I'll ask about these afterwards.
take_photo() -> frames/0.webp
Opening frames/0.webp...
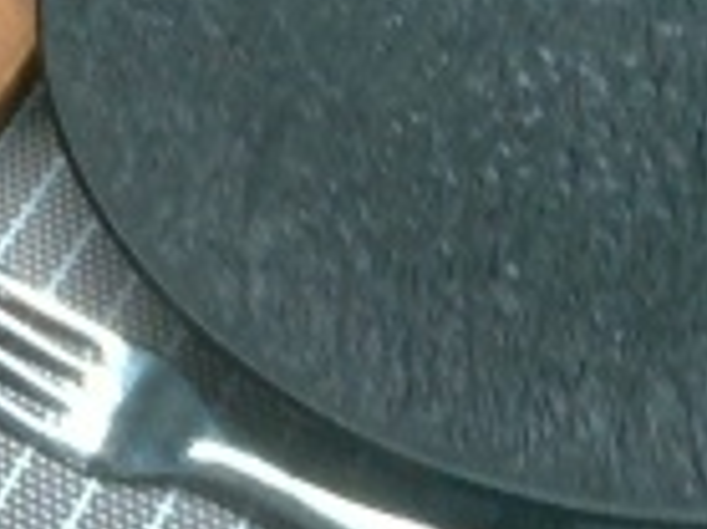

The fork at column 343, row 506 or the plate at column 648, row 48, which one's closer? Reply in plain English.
The fork is in front.
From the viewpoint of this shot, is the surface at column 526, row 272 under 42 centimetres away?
Yes
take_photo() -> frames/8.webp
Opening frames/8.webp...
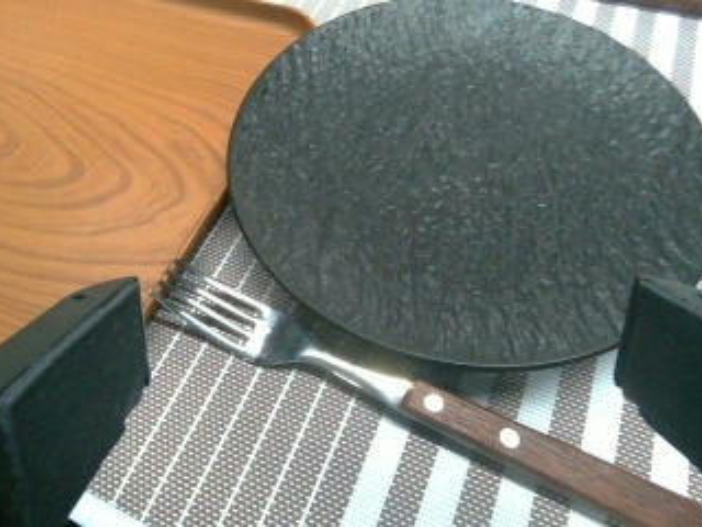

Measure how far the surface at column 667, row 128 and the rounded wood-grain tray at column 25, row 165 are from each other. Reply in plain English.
They're about 31.0 centimetres apart.
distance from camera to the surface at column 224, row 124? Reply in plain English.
Roughly 24.8 centimetres.
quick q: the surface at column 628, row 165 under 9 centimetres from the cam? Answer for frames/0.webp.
No
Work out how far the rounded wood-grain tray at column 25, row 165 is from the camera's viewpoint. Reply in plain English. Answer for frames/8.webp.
Somewhere near 23.6 centimetres.
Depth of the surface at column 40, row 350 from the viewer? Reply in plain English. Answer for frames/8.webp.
I'd estimate 6.2 centimetres.
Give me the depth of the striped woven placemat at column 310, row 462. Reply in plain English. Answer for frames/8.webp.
Looks like 17.2 centimetres.
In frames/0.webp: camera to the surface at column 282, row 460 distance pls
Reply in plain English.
Around 18.5 centimetres.
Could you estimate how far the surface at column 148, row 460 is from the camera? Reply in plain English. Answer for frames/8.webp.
Close to 17.2 centimetres.
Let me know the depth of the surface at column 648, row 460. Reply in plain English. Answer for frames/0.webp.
Looks like 17.3 centimetres.
